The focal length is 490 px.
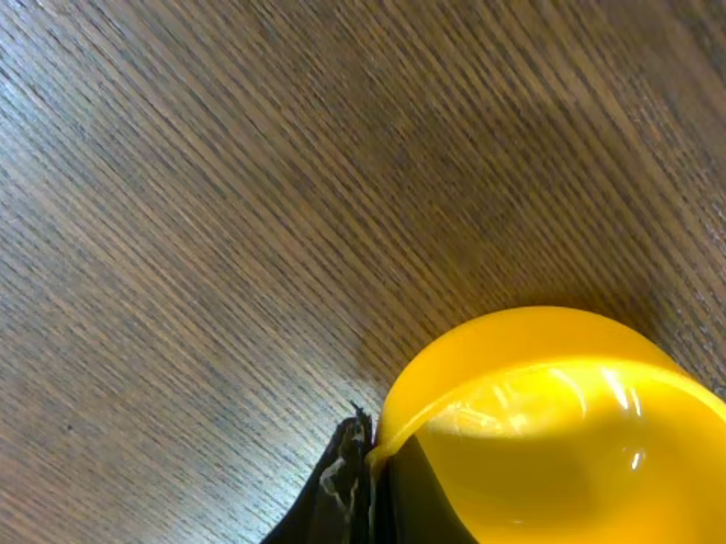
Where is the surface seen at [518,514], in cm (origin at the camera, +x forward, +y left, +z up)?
(11.3, -3.6, -5.7)

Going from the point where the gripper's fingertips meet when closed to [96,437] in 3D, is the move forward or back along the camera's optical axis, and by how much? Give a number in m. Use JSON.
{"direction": "forward", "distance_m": 0.020}

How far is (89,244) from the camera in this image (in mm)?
100

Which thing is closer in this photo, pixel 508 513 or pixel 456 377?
pixel 456 377

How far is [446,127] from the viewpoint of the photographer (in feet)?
0.293

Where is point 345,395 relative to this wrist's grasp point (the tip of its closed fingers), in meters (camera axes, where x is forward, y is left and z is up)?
(0.014, 0.007, 0.007)

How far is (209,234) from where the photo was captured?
0.322 ft

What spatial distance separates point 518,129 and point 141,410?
0.100 m

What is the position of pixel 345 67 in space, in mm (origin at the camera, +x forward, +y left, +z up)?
(87, 3, 36)

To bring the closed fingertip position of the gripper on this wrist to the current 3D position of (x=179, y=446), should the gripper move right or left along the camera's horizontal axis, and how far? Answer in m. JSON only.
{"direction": "left", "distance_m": 0.046}

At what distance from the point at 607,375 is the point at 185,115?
9.7 centimetres

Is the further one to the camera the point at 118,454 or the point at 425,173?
the point at 118,454

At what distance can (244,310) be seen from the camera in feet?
0.339

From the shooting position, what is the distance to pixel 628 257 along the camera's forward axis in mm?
95

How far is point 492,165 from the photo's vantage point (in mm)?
91

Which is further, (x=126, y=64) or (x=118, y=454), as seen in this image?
(x=118, y=454)

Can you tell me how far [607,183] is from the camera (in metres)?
0.091

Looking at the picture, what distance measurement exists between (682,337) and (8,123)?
0.140 meters

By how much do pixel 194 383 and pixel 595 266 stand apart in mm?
88

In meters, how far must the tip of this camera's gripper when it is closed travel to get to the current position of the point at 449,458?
0.025

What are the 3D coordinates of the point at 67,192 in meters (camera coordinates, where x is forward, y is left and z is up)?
(0.097, 0.057, 0.015)

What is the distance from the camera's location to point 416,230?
9.6 centimetres

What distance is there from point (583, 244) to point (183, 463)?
10.2 cm

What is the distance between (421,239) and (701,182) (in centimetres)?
5.4

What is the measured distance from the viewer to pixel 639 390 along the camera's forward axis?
9.8cm
